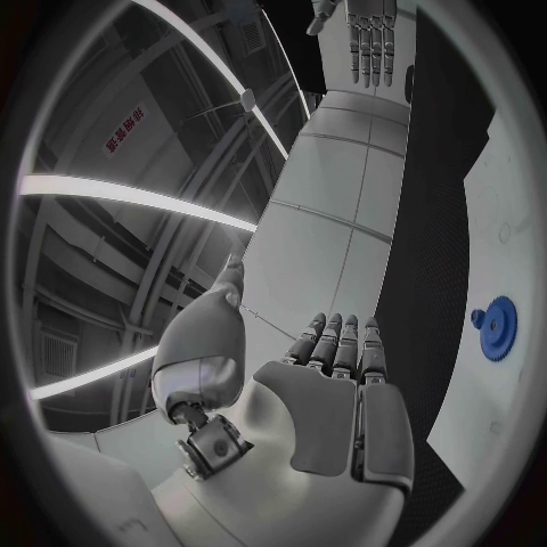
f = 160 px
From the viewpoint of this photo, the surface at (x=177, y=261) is 7 feet away.
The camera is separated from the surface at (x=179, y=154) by 6 feet.
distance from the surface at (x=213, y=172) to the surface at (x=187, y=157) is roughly 2 feet
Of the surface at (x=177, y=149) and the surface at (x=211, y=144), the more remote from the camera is the surface at (x=211, y=144).
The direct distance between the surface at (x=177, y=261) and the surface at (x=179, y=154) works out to 4 feet.
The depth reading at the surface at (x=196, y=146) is 7 feet.
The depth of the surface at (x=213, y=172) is 6 feet.
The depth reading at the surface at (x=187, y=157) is 6 feet.
